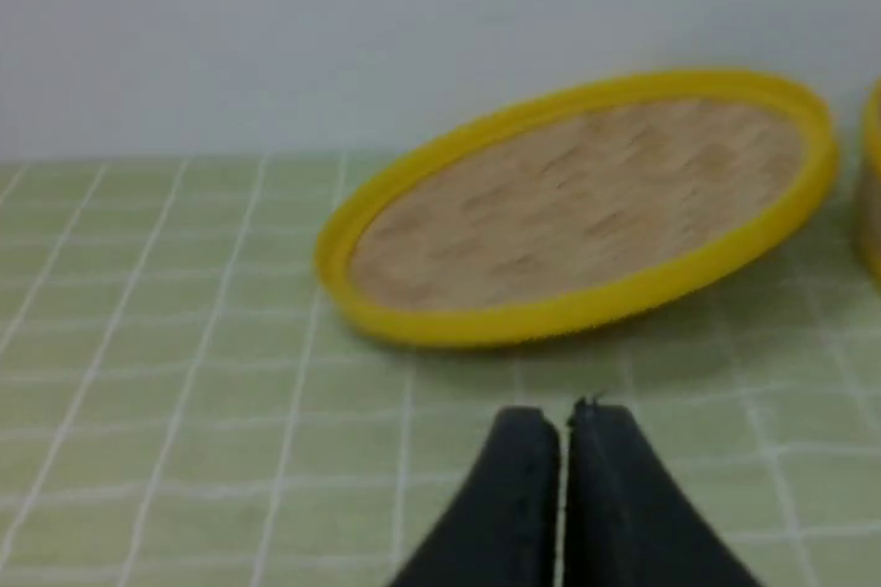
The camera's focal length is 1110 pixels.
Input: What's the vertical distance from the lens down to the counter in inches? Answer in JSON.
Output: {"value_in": 12.0}
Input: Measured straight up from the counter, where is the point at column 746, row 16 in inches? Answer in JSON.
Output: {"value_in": 2.9}
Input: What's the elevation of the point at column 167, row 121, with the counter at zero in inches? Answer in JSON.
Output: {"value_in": 0.8}
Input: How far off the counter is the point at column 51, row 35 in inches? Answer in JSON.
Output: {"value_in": 3.1}
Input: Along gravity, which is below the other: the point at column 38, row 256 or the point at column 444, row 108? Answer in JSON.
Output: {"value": "point at column 38, row 256"}
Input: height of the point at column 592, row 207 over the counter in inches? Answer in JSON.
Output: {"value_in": 0.8}
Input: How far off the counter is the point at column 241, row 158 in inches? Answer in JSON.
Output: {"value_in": 0.0}
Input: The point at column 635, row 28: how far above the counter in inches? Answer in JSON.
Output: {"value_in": 2.7}
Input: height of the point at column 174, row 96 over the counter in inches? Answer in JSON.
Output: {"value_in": 1.4}
